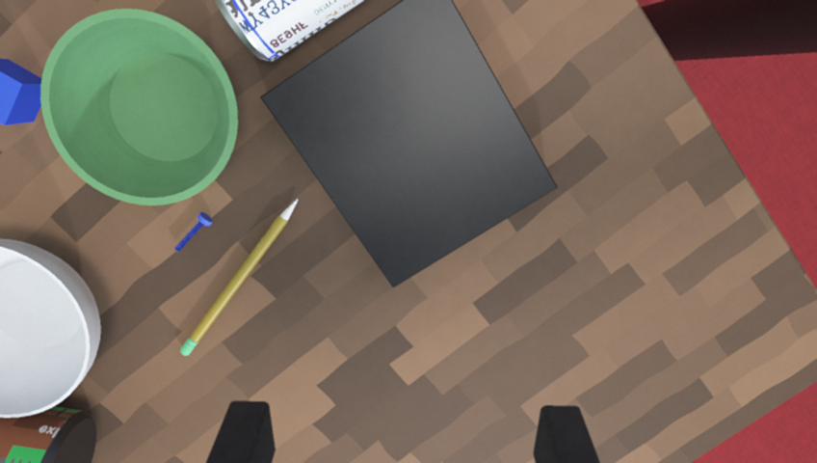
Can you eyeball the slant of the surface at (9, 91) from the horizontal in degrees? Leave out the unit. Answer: 0
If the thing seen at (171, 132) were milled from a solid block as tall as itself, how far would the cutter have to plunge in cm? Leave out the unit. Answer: 3.2
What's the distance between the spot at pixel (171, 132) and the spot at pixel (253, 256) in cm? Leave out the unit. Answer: 9.2
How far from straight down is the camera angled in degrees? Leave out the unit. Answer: 16
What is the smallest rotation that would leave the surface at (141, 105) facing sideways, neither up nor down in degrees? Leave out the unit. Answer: 90
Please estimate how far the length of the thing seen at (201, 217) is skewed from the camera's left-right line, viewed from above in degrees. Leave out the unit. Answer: 45
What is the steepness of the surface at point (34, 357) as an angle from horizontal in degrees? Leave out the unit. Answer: 38
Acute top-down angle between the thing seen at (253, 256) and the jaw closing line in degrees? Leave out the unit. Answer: 53
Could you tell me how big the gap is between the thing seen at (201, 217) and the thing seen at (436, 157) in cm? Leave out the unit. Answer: 7.7
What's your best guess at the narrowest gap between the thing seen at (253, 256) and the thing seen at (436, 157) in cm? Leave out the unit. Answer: 2.2
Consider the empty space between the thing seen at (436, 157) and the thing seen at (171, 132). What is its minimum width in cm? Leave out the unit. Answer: 1.4
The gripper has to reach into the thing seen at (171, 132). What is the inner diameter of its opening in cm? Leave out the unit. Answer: 9.6
